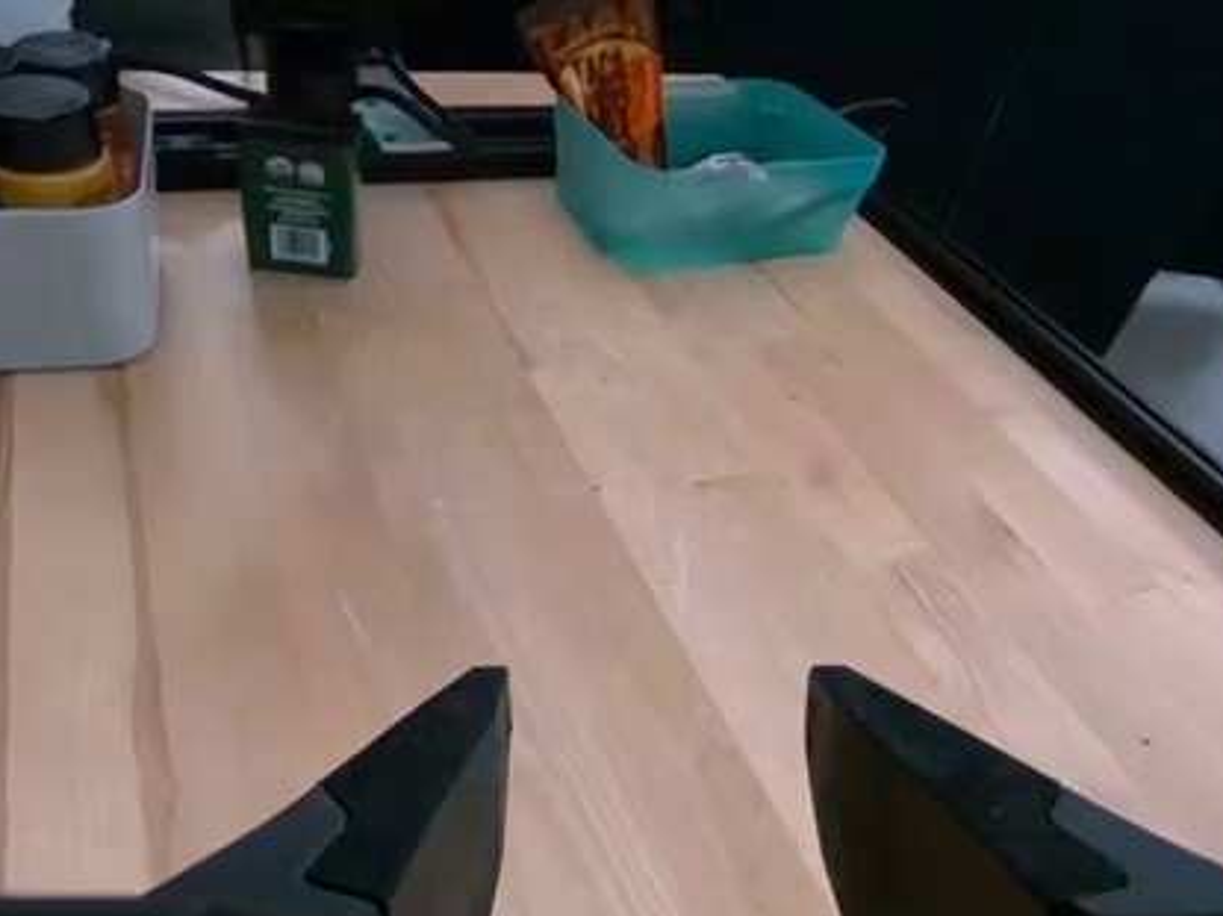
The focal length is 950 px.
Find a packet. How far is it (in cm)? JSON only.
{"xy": [596, 48], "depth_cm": 55.7}
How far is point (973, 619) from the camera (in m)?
0.402
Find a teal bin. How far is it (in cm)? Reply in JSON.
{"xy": [688, 219], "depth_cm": 56.3}
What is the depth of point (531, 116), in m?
0.676
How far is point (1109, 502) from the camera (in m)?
0.474
